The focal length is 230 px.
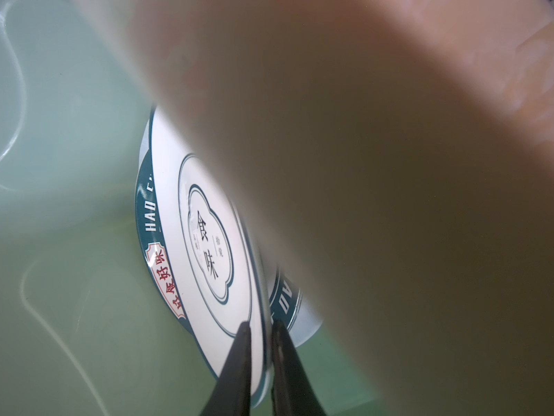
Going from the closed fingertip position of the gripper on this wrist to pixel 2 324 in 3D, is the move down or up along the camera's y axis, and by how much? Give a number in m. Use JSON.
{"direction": "down", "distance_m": 0.023}

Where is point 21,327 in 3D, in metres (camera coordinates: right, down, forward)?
(-0.174, 0.076, 0.146)

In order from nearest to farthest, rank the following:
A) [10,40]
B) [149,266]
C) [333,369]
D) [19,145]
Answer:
[10,40] < [19,145] < [149,266] < [333,369]

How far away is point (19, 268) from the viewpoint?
157mm

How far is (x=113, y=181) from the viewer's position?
0.21 meters

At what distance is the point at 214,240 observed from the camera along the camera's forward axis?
0.450ft

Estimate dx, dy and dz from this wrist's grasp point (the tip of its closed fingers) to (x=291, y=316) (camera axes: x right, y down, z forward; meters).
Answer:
(0.017, 0.025, 0.076)

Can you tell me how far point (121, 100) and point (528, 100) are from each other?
0.884 feet

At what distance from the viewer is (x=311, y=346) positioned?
0.24m

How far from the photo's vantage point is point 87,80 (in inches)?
5.54

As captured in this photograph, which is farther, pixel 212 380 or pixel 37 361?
pixel 212 380

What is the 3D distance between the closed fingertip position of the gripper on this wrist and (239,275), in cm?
3.1

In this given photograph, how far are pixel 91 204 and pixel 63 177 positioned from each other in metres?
0.04

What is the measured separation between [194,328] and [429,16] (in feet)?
0.87

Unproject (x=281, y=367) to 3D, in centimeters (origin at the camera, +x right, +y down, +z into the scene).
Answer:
(0.1, 4.5, 7.3)

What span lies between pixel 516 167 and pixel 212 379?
27.4 centimetres

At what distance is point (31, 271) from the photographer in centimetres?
16.2

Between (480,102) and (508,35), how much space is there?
0.111ft

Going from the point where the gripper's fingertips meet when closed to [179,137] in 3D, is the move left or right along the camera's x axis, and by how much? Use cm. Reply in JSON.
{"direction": "left", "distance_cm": 6.0}

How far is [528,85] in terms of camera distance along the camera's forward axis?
14.5 centimetres

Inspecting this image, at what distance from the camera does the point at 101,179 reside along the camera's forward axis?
19.6cm

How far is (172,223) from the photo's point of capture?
0.568 feet

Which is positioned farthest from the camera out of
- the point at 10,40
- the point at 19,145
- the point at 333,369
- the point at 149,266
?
the point at 333,369

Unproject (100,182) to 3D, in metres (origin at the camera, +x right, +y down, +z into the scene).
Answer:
(-0.160, -0.021, 0.196)

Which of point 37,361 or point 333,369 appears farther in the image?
point 333,369

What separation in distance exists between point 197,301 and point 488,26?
9.78 inches

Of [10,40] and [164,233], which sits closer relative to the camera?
[10,40]
